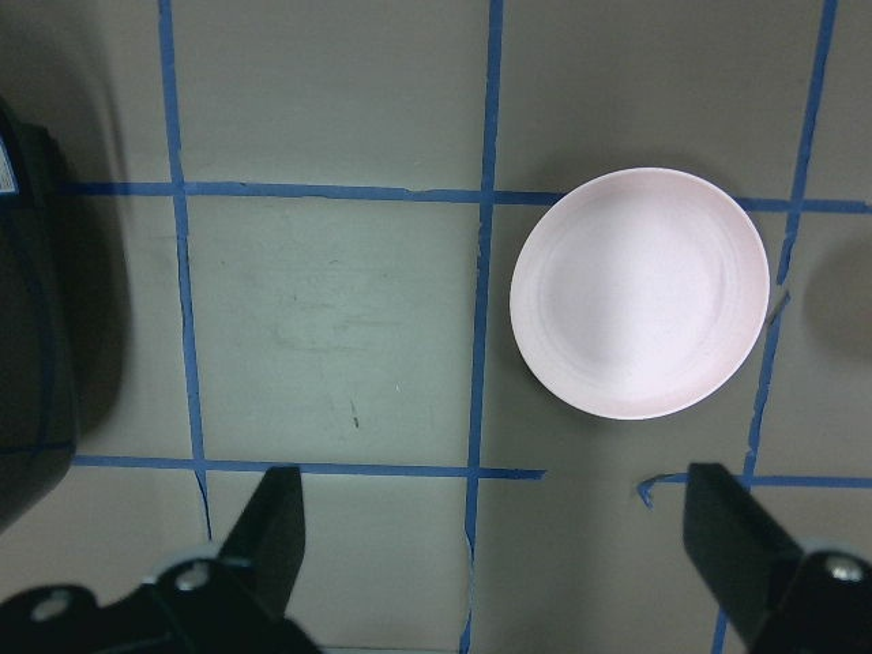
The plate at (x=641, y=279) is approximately 19.5 cm in width.
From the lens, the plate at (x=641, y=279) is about 50.4 cm away.
